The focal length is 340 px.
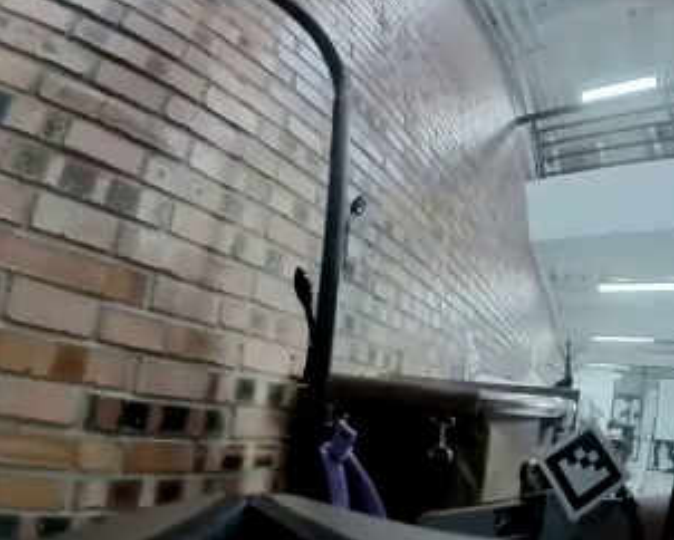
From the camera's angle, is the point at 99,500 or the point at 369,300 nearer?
the point at 99,500

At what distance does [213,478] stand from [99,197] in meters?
0.485

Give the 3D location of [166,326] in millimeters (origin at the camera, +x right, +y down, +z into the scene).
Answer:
(-248, 80, 446)

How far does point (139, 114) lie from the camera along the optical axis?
0.451 meters

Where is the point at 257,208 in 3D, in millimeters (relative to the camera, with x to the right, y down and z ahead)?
(-143, -117, 618)

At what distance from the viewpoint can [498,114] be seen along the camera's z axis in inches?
113.33

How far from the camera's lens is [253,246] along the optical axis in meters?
0.597

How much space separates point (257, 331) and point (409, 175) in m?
0.812

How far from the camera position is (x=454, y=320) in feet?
4.532

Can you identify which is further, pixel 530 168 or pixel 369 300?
pixel 530 168

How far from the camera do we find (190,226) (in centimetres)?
50.2

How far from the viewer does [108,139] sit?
1.337 ft

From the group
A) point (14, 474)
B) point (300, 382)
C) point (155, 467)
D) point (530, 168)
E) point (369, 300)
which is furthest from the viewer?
point (530, 168)

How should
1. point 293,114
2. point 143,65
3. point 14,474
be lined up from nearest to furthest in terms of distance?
point 14,474 → point 143,65 → point 293,114

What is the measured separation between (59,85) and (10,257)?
0.262 metres

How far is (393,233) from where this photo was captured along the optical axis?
1.020 m

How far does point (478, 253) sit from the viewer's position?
173.5 centimetres

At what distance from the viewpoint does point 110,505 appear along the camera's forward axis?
33.0cm

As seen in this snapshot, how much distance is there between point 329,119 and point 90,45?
1.835 feet

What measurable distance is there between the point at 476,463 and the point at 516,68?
564.3 centimetres

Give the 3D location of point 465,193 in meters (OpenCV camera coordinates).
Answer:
(0.615, -0.370, 1.652)

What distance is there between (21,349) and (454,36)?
281.8 centimetres

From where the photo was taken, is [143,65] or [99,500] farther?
[143,65]
